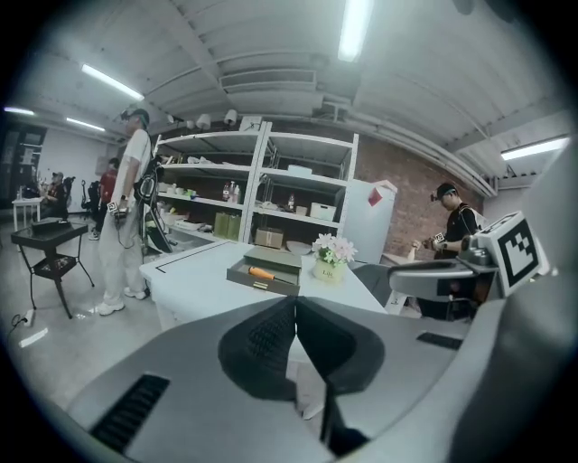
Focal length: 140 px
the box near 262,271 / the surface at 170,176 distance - 3.1 metres
